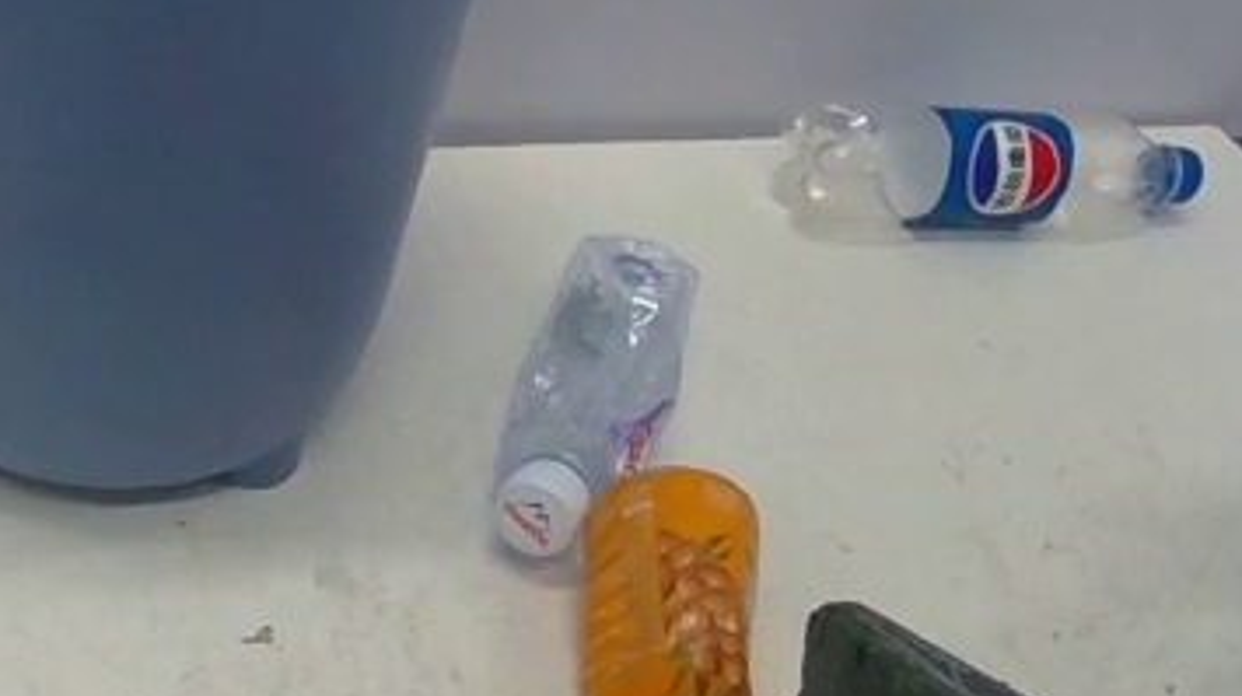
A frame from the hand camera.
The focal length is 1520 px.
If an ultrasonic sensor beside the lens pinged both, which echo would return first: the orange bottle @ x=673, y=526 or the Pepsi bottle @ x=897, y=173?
the orange bottle
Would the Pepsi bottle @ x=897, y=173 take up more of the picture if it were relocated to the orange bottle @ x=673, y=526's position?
yes
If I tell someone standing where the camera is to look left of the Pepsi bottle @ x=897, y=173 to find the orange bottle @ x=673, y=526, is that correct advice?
yes
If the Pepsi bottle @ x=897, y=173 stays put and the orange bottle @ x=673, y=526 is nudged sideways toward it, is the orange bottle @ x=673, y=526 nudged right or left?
right
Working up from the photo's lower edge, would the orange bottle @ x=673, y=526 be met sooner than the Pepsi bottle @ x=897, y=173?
yes
